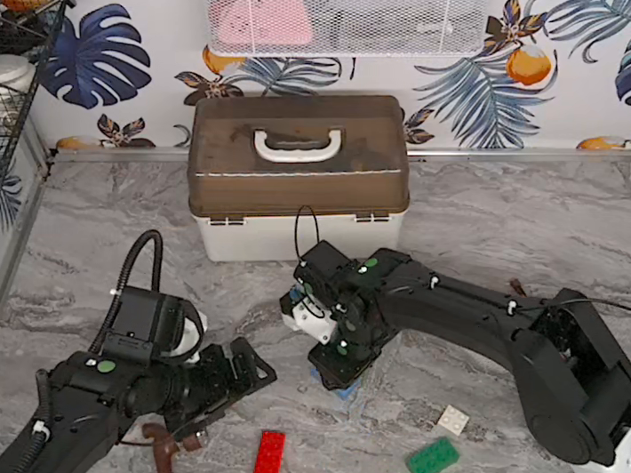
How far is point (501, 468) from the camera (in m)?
0.879
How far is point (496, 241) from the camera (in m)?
1.122
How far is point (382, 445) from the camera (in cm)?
89.8
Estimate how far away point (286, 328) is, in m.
0.915
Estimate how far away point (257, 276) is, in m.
1.071
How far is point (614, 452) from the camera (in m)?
0.576
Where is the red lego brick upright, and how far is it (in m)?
(267, 461), 0.867 m
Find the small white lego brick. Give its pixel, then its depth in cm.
(452, 419), 90.4 cm
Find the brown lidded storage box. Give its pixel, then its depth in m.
(254, 192), 0.972 m
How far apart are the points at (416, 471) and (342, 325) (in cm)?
22.8
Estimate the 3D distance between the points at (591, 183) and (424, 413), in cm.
55.8
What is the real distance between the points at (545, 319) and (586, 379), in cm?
6.0
